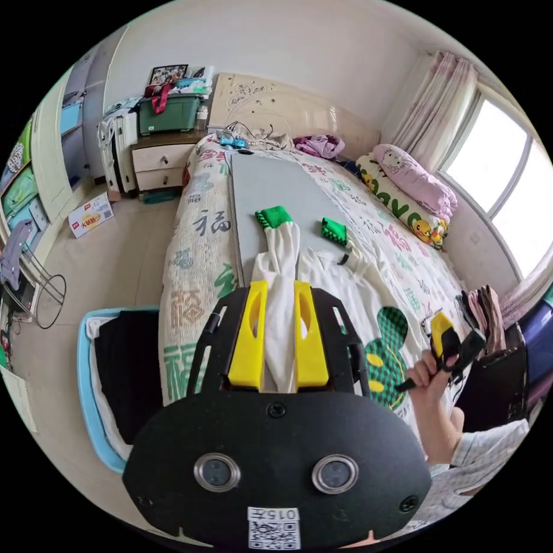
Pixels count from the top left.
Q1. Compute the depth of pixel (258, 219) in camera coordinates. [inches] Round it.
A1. Approximately 19 in.

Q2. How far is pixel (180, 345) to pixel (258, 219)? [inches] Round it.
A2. 15 in

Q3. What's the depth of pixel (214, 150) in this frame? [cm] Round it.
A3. Looks like 81 cm.

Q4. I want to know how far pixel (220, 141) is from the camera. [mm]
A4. It's 901 mm away.

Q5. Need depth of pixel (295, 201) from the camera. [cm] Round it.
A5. I'd say 62 cm.

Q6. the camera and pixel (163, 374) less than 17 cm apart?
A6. No

